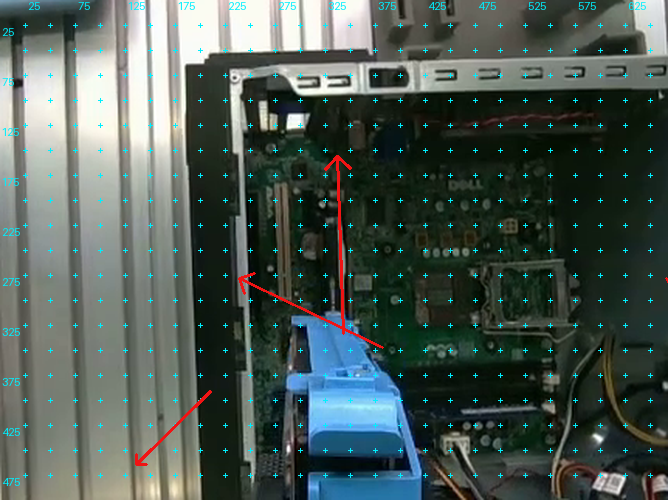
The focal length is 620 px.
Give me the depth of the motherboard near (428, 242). About 46.5 centimetres.
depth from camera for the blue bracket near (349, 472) About 12.1 centimetres.
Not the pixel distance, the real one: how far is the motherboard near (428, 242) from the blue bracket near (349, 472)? About 35.4 centimetres.
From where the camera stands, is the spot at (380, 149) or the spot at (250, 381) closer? The spot at (250, 381).
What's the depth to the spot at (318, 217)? About 45.2 centimetres.
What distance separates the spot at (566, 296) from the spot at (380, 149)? About 17.1 centimetres.
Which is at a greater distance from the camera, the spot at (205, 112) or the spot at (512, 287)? The spot at (512, 287).
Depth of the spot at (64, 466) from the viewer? About 45.4 centimetres.
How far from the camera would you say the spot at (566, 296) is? About 45.0 centimetres.
